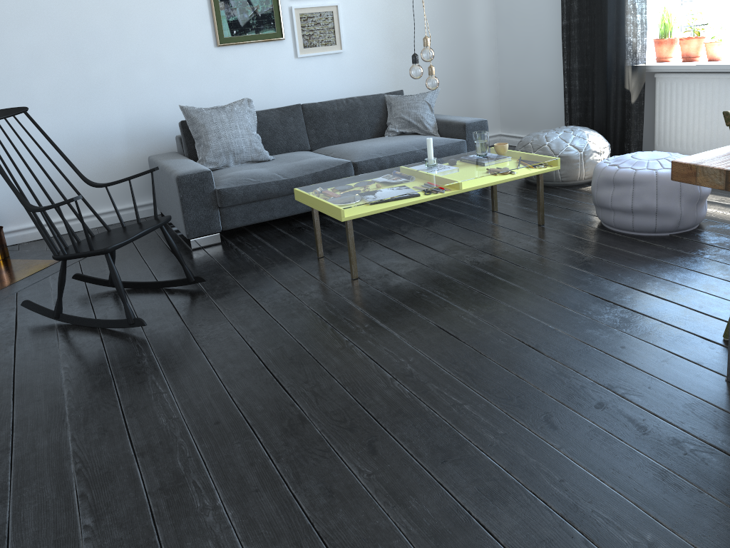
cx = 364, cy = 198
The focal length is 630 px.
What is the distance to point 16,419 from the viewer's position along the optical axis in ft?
7.21

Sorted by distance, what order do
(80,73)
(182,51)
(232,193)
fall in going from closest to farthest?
(232,193), (80,73), (182,51)

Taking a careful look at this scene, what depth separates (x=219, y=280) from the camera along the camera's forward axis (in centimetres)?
334

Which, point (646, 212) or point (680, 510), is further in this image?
point (646, 212)

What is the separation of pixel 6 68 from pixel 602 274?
397cm

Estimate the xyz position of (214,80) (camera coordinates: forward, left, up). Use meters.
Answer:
(4.91, 1.18, 0.92)

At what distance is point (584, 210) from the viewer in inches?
153

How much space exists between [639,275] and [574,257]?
359mm

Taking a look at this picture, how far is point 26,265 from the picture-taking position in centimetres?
394

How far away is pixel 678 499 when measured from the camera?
154cm

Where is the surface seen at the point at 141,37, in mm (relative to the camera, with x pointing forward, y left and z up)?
(4610, 1641, 1186)

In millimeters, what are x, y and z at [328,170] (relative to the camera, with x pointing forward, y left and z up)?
(4208, 246, 189)

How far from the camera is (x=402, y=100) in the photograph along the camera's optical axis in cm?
510

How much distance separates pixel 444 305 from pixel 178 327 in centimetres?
119

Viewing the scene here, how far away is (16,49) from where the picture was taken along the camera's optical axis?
4257 millimetres

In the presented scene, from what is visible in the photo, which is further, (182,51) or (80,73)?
(182,51)

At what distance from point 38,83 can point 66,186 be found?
74 centimetres

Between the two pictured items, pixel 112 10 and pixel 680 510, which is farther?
pixel 112 10

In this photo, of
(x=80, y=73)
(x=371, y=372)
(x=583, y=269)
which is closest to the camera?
(x=371, y=372)

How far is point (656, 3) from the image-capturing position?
487 cm

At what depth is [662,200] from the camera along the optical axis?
3.26 m

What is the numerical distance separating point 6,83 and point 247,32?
1.74 m

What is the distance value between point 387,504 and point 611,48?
4.10 m
